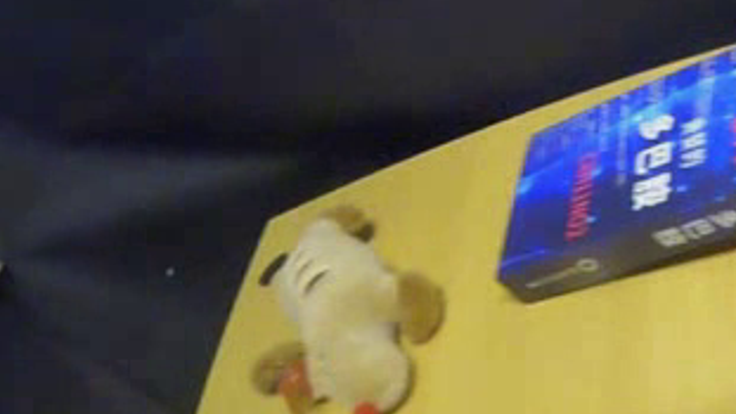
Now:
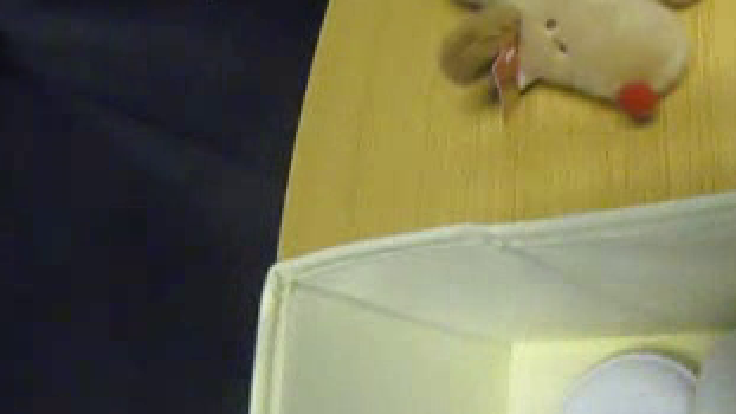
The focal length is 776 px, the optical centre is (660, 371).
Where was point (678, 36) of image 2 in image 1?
[395, 369]
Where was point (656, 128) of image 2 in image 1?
out of view
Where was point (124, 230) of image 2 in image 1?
out of view
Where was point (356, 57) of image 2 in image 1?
[241, 354]
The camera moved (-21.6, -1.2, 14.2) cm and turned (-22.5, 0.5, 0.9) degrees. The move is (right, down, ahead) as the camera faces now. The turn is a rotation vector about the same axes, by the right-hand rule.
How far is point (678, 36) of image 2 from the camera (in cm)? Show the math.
Same point in image 1: (395, 369)
Lens distortion: too large to triangulate
Depth ≈ 37.4 cm
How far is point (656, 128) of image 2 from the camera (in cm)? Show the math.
Same point in image 1: out of view, so can't triangulate
Depth ≈ 40.0 cm
